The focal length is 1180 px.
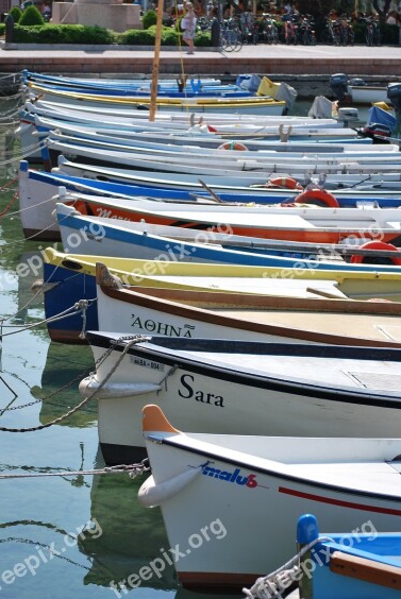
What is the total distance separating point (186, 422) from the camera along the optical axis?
7771mm

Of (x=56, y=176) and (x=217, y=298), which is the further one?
(x=56, y=176)

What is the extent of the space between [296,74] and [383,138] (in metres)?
11.1

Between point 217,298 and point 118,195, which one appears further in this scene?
point 118,195

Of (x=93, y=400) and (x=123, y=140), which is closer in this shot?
(x=93, y=400)

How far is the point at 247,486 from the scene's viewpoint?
6.46 metres

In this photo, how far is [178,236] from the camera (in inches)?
457

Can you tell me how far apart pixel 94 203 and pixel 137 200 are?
781 mm

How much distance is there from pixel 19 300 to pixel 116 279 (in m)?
4.46

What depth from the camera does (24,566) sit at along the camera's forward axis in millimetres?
7290

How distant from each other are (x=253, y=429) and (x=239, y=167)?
811 cm

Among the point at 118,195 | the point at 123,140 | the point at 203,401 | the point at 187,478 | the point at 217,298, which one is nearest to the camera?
the point at 187,478

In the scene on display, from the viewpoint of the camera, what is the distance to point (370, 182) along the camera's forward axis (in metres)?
15.3

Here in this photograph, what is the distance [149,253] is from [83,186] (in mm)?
2435

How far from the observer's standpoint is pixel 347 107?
22.5 meters

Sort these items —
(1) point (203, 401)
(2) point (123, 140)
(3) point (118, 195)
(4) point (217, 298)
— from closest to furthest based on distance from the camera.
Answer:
1. (1) point (203, 401)
2. (4) point (217, 298)
3. (3) point (118, 195)
4. (2) point (123, 140)

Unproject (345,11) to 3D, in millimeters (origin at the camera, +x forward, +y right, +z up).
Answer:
(39636, 4863, 9708)

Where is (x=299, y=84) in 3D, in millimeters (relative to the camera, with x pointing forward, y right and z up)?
(28878, 2422, 5274)

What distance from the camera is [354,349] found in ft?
27.3

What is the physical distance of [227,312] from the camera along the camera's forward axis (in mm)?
9173

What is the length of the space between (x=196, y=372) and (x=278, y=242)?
3.97m

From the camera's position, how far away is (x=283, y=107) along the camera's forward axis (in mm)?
21793

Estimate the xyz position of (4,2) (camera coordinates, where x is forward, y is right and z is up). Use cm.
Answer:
(3896, -647, 983)
